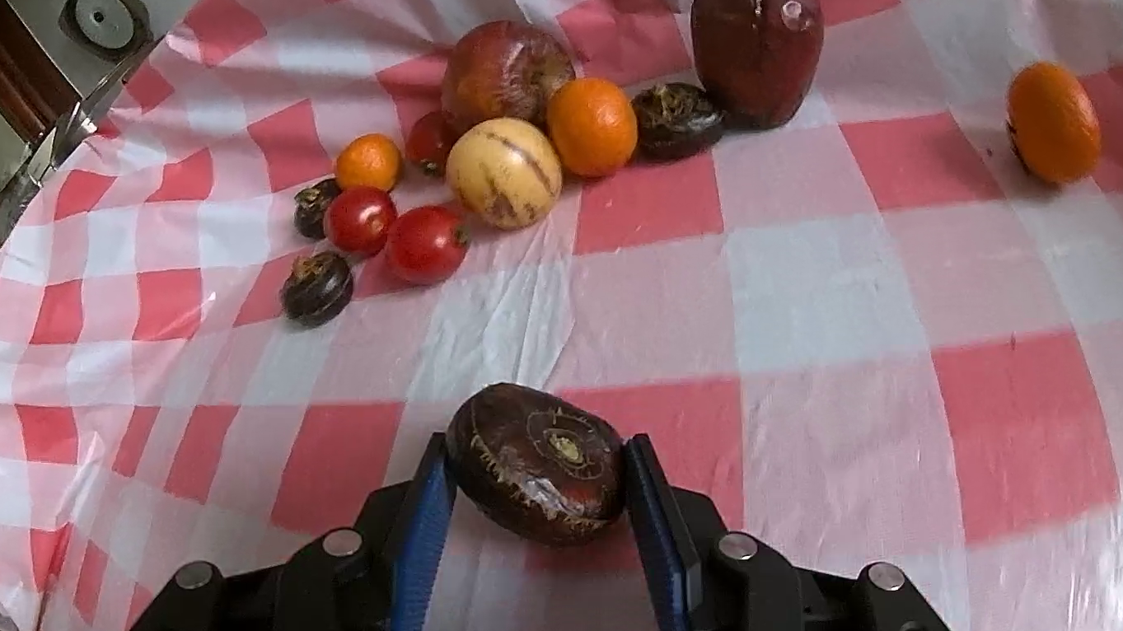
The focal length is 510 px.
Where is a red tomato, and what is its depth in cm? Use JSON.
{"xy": [428, 240], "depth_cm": 19.5}
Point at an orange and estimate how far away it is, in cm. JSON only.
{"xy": [587, 118], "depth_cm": 18.3}
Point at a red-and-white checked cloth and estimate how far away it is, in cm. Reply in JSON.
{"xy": [922, 359], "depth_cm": 11.0}
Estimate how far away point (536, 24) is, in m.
0.222
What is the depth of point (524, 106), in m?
0.207
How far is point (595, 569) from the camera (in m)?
0.117
